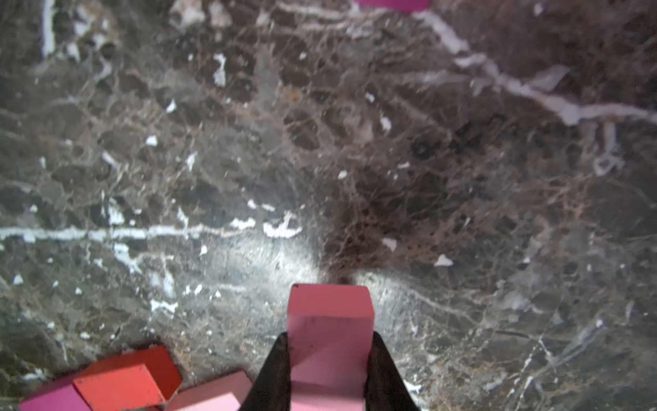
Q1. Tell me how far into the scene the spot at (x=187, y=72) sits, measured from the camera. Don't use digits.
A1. eleven centimetres

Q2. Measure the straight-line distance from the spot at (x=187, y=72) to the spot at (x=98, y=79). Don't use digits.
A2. five centimetres

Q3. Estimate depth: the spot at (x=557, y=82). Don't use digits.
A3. nine centimetres

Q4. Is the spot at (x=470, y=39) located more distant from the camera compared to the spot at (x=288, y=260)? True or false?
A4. false

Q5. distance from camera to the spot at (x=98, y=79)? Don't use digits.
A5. twelve centimetres

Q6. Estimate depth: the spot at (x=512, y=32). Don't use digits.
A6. nine centimetres

